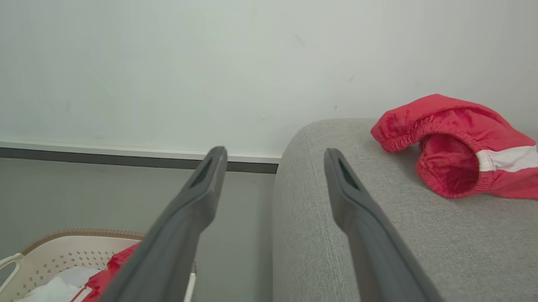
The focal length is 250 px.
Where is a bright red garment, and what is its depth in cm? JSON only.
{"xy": [480, 159], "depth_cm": 24.0}
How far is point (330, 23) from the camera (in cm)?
59.3
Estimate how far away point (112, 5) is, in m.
0.561
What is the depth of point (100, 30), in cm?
58.8
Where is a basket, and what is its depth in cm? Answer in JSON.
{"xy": [78, 246], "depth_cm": 43.9}
